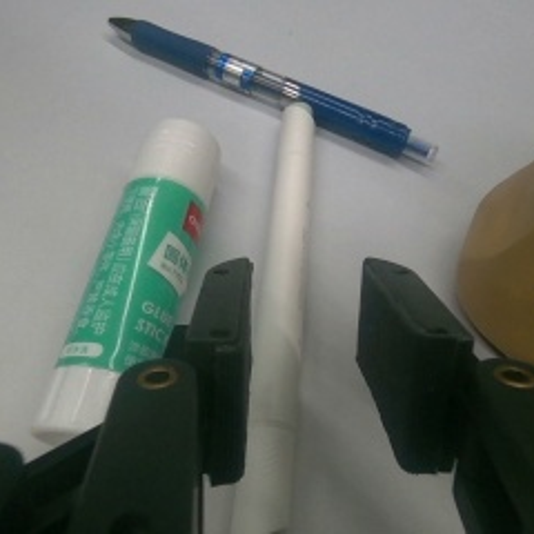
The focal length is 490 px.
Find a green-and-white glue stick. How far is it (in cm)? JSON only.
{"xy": [127, 312], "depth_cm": 11.4}
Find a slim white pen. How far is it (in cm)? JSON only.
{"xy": [265, 488], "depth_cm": 10.1}
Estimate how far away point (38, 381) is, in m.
0.129
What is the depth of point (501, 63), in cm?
21.4
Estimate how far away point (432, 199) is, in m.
0.169
